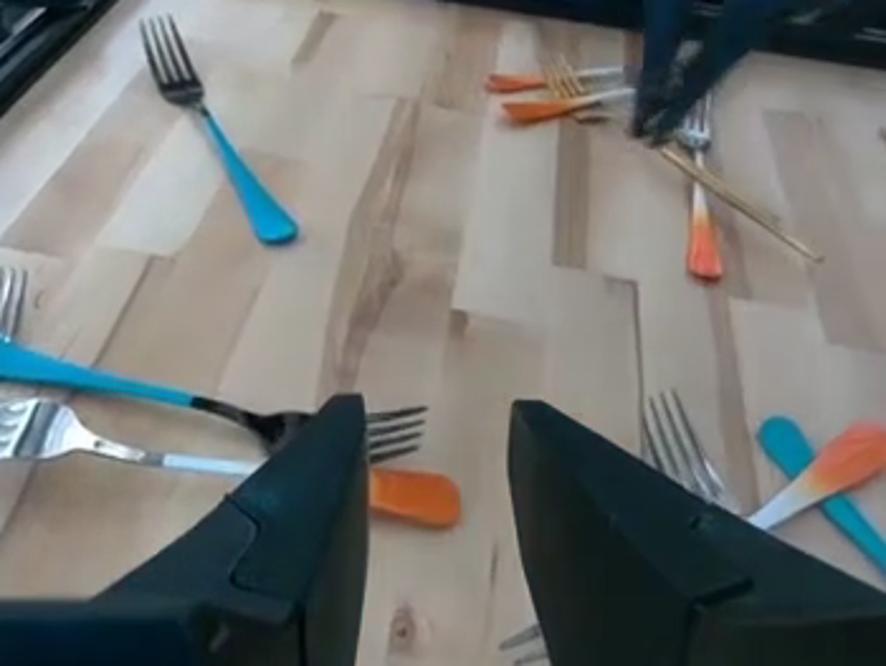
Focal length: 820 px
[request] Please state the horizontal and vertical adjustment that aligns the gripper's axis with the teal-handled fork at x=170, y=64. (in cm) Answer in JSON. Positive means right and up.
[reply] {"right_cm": -13.4, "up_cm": 1.3}
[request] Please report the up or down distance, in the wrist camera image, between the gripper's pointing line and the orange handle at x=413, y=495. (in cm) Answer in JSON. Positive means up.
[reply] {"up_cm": -11.9}
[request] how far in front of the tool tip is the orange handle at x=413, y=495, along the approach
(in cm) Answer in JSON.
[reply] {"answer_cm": 16.2}
